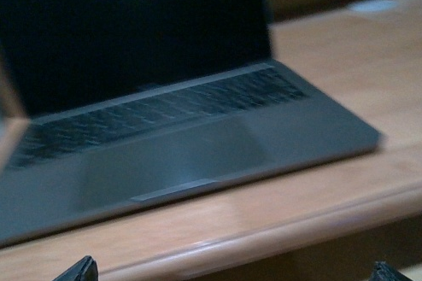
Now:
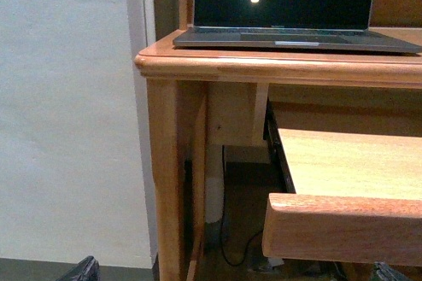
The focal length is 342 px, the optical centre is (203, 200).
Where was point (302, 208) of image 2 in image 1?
out of view
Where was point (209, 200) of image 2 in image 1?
hidden
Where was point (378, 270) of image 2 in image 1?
on the gripper
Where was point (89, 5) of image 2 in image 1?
out of view
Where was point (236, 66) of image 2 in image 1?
out of view
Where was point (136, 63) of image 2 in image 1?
out of view
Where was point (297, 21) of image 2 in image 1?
[173, 72]
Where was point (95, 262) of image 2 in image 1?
on the gripper
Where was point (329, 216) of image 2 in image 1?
out of view
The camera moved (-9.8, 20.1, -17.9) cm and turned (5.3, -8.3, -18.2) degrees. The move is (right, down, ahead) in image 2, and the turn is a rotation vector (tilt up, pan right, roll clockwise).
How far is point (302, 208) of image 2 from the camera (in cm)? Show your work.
In image 1: out of view, so can't triangulate
Estimated depth ≈ 22.4 cm
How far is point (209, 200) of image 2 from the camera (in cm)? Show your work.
In image 1: hidden, so can't triangulate
Estimated depth ≈ 107.0 cm
